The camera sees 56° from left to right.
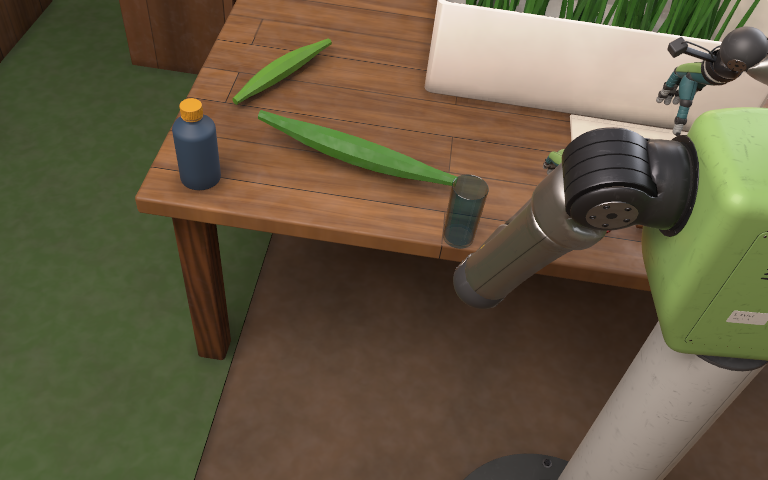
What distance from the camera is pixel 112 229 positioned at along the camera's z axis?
2380 millimetres

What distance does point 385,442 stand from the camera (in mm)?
1976

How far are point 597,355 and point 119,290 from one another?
4.870 feet

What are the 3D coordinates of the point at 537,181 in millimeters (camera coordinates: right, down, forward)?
(359, -137, 1691)

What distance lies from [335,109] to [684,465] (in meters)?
1.364

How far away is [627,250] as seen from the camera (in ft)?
5.147

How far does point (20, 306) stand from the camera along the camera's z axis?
2.151m

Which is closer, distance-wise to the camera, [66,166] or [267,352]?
[267,352]

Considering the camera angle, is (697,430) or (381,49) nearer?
(697,430)

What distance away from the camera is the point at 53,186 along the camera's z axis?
8.153 feet

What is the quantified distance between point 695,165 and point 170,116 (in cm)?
230.2

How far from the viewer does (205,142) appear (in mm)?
1484

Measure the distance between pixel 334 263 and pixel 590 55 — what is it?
105.8cm

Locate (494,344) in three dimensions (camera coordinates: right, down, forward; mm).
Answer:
(340, 321, 2222)

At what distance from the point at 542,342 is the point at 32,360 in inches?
58.91

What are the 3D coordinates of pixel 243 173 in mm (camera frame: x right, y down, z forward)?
(-316, -149, 1624)

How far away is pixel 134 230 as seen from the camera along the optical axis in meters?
2.385

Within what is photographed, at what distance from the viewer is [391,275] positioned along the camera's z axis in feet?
7.770

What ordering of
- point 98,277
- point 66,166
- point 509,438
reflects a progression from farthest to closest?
1. point 66,166
2. point 98,277
3. point 509,438

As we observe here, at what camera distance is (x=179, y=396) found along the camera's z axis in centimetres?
200.1

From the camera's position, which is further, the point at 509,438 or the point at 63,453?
the point at 509,438

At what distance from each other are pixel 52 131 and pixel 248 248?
93.5 cm

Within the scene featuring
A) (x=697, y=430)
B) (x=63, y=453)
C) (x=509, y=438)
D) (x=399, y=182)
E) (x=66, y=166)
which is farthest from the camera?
(x=66, y=166)
